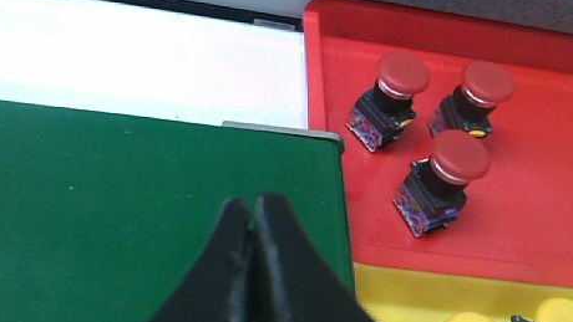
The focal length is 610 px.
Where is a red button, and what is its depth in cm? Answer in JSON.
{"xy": [460, 157], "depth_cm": 38.4}
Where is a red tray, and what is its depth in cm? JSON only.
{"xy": [559, 213], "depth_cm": 46.7}
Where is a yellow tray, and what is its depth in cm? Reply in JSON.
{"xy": [410, 302], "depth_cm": 39.1}
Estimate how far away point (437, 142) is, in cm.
39.2
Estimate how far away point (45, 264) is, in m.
0.304
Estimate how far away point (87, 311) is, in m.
0.292
